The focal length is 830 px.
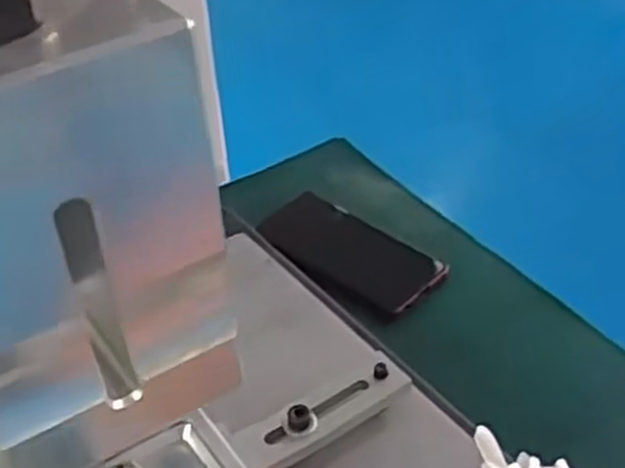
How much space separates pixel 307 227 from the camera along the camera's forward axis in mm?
701

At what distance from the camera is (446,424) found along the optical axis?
444 mm

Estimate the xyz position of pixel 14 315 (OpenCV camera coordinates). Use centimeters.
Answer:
(-9.4, 2.6, 26.0)

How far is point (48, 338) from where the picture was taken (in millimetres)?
270

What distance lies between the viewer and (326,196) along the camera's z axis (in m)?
0.739

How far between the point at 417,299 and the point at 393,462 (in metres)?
0.222

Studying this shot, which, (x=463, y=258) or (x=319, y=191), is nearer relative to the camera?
(x=463, y=258)

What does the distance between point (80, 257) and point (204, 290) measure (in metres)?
0.053

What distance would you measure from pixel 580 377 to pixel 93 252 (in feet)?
1.398

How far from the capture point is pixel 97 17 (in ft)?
0.806

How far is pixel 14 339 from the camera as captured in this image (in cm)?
26.3

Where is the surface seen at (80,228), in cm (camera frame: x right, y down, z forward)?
(-7.1, -0.1, 25.4)

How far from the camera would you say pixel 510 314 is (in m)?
0.628

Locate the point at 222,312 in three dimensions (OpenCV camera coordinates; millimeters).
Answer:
(-34, 30, 310)

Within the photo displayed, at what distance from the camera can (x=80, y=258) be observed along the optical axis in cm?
25.9

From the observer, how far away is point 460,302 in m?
0.642

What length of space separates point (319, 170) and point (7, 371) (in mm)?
503

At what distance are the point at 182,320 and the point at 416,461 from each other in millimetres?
187

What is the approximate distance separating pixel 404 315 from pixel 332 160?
0.180m
